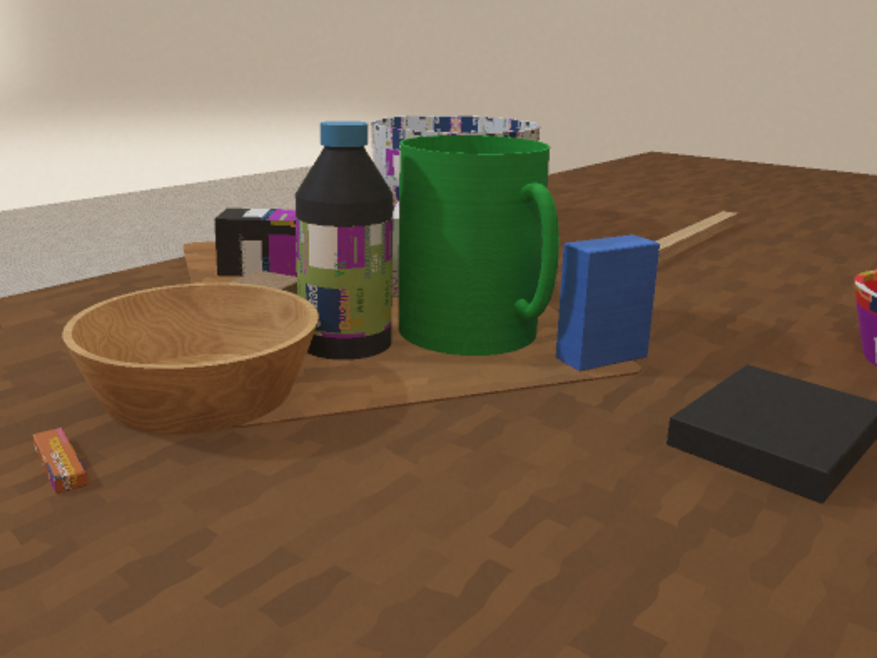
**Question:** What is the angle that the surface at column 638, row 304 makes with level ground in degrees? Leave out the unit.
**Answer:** 90

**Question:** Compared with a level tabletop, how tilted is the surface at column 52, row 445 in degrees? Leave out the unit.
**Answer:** 0

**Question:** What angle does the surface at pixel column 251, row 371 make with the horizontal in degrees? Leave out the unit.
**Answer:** 71

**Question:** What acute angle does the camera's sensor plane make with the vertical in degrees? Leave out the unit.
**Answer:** 21

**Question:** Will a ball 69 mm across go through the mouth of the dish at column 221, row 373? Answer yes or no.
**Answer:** Yes

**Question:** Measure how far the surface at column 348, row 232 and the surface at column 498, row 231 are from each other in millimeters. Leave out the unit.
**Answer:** 93

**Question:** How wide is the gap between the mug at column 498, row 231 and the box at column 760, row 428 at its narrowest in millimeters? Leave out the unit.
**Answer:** 107

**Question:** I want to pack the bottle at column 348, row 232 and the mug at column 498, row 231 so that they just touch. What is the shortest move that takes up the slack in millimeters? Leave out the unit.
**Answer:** 8

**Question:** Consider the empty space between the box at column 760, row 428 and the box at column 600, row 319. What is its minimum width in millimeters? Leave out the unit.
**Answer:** 62

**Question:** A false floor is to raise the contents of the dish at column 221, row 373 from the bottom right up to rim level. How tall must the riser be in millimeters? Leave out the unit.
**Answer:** 41

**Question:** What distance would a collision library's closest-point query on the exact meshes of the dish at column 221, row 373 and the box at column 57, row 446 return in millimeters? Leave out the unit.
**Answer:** 23

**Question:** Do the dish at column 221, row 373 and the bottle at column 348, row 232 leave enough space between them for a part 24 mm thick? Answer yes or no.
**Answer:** No

